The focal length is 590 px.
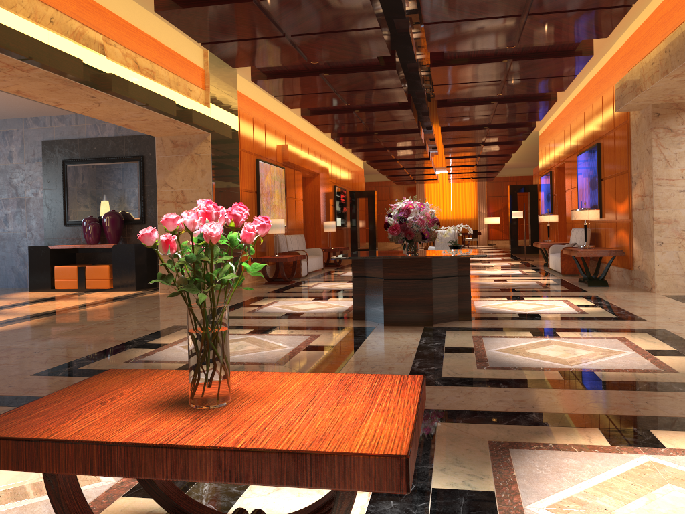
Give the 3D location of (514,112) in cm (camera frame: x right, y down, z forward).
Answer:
(344, -241, 1184)

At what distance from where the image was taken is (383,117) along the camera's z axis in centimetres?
1200

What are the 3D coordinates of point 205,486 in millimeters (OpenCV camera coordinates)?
(-560, 1031, 2416)

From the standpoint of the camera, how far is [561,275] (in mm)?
11977

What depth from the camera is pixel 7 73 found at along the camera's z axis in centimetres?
614

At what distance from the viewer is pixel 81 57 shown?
262 inches

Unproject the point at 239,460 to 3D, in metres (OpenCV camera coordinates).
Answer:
(-0.24, 0.52, 1.36)

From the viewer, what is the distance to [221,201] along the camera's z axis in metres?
10.6

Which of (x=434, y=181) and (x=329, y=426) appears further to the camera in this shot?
(x=434, y=181)

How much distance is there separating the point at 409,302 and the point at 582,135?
8.65m

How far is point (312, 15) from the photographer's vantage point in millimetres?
6212

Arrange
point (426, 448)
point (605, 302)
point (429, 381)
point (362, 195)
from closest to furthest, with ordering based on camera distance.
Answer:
point (426, 448), point (429, 381), point (605, 302), point (362, 195)

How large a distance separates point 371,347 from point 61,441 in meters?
3.88

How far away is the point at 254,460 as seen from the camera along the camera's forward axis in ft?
4.45

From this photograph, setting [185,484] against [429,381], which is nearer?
[185,484]

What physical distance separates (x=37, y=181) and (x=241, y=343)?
8.60 m

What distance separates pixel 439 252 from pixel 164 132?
557cm

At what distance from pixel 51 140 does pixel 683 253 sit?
1147 centimetres

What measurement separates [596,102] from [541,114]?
41.2 inches

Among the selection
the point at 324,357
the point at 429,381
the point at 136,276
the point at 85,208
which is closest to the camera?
the point at 429,381

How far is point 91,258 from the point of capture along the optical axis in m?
11.8

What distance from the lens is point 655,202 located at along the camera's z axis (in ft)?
28.1

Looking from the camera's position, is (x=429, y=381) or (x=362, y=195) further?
(x=362, y=195)
